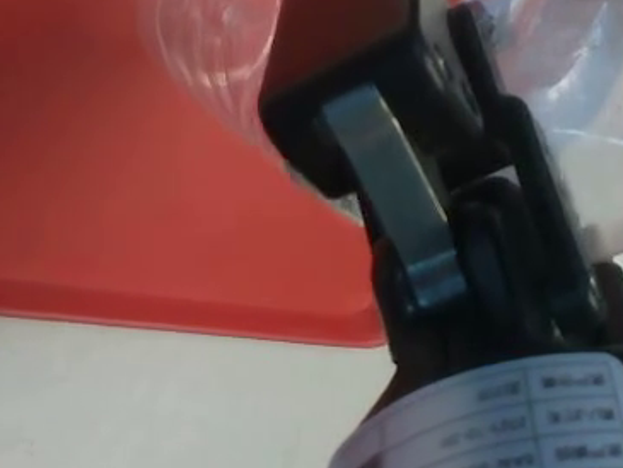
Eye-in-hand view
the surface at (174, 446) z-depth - 18.0 inches.
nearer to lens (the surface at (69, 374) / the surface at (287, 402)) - The surface at (69, 374).
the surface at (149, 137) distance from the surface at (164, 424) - 5.1 inches.
